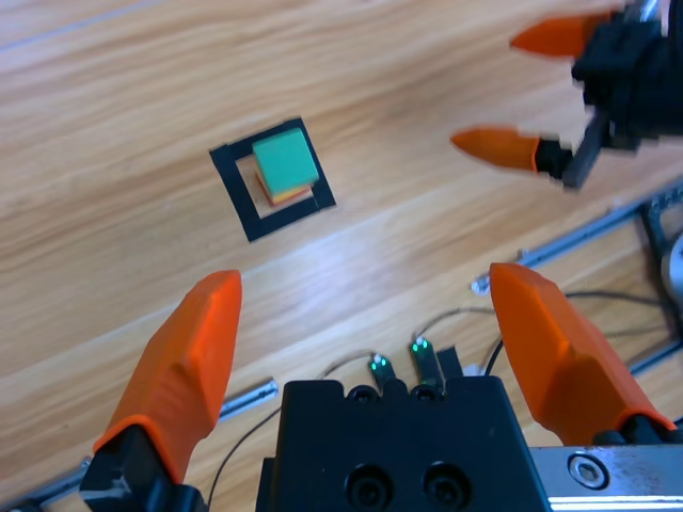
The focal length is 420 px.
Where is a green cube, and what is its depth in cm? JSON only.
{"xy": [283, 155], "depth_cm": 32.6}
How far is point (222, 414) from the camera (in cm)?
43.2
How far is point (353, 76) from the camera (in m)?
0.452
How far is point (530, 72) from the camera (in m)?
0.493
